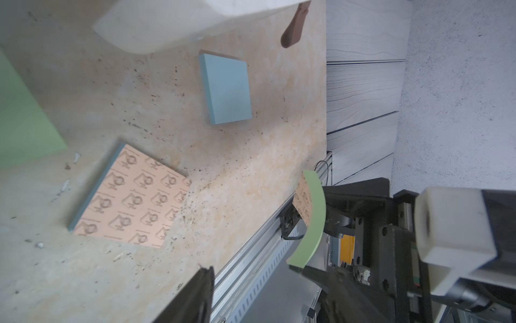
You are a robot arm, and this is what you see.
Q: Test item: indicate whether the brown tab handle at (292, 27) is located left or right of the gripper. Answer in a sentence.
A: For alignment with the brown tab handle at (292, 27), the direction of travel is right.
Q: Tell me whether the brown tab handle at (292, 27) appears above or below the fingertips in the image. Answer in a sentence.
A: The brown tab handle at (292, 27) appears above the fingertips in the image.
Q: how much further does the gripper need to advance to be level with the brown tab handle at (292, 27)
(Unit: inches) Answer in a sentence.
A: The approach depth from the fingertips to the brown tab handle at (292, 27) is about 5.4 in.
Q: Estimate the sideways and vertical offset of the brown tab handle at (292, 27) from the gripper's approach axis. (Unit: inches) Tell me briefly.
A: Shift 1.0 in right and 4.8 in up.
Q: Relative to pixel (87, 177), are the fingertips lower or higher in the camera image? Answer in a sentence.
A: In the camera image, the fingertips appear lower than pixel (87, 177).
